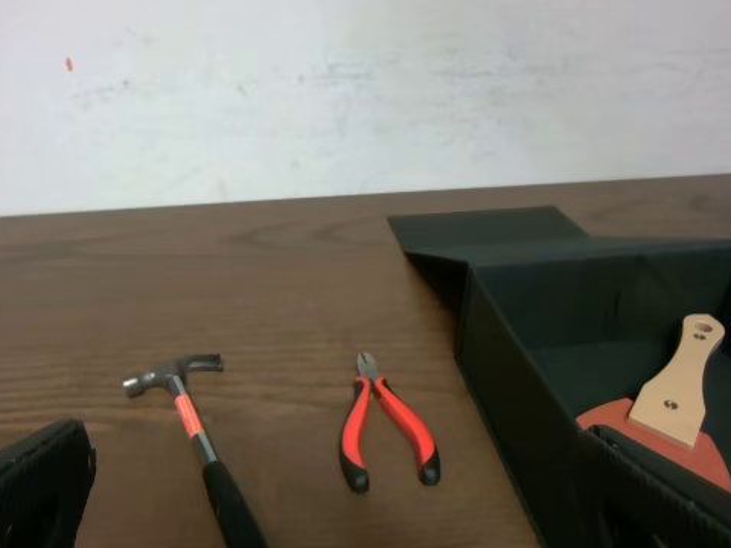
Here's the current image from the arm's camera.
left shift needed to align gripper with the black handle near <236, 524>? Yep.
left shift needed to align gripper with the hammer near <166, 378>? Yep.
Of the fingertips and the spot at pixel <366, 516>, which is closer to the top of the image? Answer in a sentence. The fingertips are closer to the top edge than the spot at pixel <366, 516>.
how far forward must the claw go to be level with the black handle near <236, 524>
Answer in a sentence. The gripper's remaining advance to be level with the black handle near <236, 524> is 9.7cm.
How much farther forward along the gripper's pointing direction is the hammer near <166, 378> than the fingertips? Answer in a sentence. Projected onto the approach axis, the distance from the fingertips to the hammer near <166, 378> comes to 20.3cm.
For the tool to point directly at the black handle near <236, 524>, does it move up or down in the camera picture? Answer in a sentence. In the gripper's camera frame, the direction toward the black handle near <236, 524> is down.
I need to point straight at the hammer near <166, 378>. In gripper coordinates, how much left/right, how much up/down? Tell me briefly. The gripper should go 11.5cm left and 14.1cm down.
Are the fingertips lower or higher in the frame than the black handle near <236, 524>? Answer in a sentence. In the frame, the fingertips appear higher than the black handle near <236, 524>.
